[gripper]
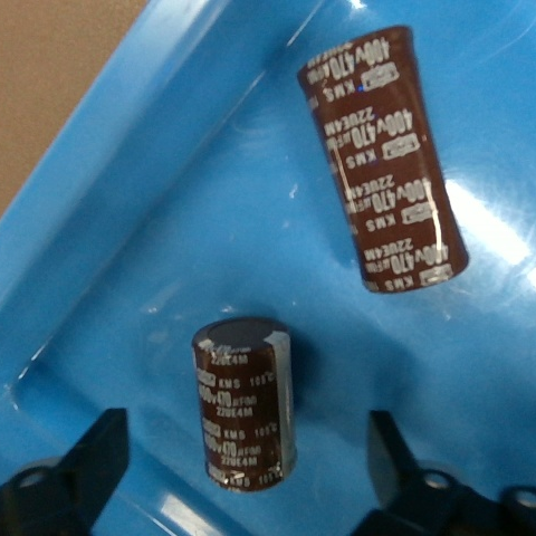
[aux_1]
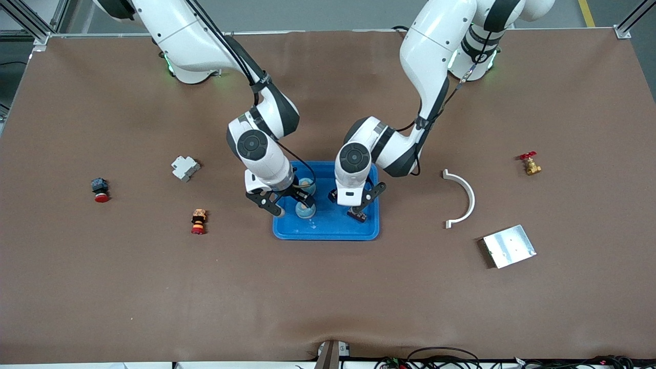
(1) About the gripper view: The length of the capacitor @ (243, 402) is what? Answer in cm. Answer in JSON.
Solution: {"answer_cm": 5.2}
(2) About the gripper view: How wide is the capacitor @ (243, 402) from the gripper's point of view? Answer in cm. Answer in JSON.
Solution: {"answer_cm": 2.7}
